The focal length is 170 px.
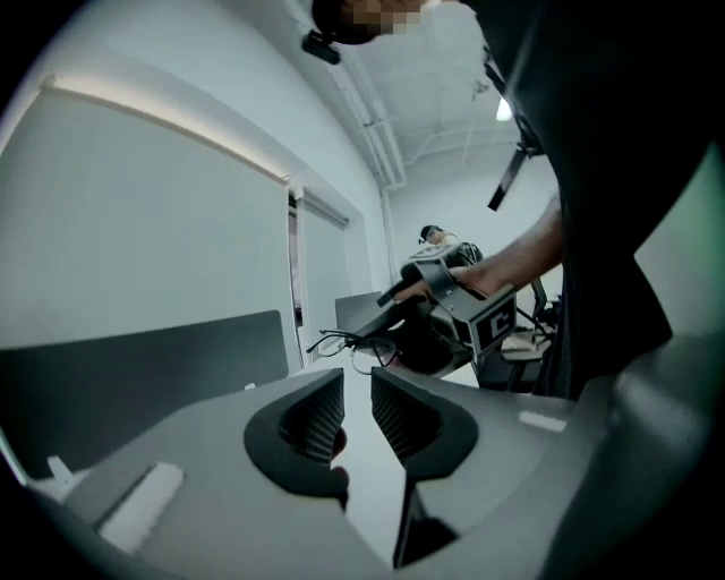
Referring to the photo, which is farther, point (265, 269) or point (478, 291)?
point (265, 269)

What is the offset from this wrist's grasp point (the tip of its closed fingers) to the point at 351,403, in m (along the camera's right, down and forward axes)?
(-0.028, 0.245, 0.284)

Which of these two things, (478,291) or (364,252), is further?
(364,252)

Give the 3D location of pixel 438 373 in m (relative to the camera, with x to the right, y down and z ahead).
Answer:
(0.085, 0.091, 0.163)

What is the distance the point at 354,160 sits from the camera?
1.624m

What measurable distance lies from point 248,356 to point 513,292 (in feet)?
1.855

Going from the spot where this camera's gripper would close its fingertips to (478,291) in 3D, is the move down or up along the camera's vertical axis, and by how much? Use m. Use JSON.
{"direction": "up", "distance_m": 0.050}

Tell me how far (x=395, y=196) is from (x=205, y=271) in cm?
300.6

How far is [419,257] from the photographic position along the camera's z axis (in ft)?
0.729

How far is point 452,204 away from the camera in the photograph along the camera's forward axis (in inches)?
96.49

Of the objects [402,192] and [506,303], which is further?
[402,192]

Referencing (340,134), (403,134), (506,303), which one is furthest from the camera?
(403,134)

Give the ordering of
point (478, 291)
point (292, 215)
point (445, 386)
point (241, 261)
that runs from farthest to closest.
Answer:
point (292, 215), point (241, 261), point (478, 291), point (445, 386)

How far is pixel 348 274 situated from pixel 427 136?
274.1 centimetres

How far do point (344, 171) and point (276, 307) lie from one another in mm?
1273

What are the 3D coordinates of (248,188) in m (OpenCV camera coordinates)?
(-0.506, -0.456, 0.639)

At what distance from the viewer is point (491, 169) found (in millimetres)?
2168

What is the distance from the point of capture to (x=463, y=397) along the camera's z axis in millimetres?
63

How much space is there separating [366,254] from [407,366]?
59.36 inches

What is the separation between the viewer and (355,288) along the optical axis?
165.3cm

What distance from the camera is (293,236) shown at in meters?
1.060

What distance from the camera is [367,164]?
2.166 meters

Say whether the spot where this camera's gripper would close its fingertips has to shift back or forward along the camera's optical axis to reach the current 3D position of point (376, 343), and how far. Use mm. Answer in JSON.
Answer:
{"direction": "forward", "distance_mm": 87}

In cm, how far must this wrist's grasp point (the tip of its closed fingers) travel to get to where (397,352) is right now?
9.1

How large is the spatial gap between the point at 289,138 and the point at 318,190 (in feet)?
1.398

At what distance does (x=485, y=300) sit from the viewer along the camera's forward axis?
0.134 m

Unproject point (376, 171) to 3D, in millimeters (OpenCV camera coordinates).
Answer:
(265, -1821, 2365)
